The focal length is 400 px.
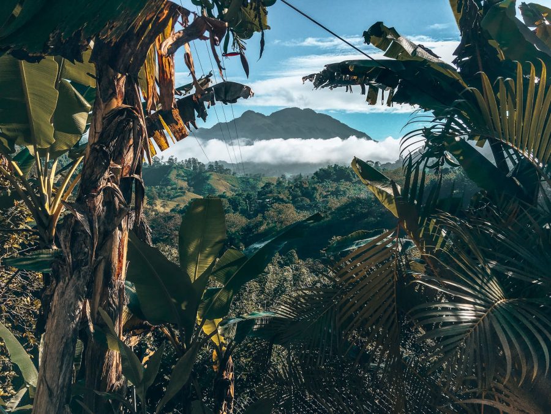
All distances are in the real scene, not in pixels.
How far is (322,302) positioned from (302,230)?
2.52 feet

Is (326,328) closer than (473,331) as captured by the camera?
No

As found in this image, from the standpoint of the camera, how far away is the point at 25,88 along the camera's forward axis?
366 centimetres

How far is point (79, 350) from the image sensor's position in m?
4.31

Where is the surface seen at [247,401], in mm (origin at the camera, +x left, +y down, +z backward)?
(412, 2874, -5867)

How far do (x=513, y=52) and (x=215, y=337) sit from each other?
4915 millimetres

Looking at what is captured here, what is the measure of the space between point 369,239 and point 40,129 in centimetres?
359

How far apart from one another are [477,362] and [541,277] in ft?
2.14

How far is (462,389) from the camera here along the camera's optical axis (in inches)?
92.0

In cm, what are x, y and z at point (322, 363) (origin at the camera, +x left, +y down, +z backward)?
(-36, 120, -304)

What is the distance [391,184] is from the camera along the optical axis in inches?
115

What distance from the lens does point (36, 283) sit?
580 centimetres

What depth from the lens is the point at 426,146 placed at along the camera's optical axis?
274cm

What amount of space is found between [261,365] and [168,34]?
2977 millimetres

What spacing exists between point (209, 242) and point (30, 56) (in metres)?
1.86

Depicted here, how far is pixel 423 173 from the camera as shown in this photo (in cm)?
244

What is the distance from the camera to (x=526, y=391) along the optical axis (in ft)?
6.57

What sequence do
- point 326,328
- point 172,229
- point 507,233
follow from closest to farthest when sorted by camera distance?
point 507,233, point 326,328, point 172,229

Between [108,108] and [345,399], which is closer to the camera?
[108,108]

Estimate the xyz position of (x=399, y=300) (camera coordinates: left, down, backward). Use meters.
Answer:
(-0.84, 0.63, -2.67)

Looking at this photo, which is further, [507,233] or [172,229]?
[172,229]

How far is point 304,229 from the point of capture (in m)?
3.72

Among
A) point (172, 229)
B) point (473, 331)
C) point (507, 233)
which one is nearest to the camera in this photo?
point (473, 331)
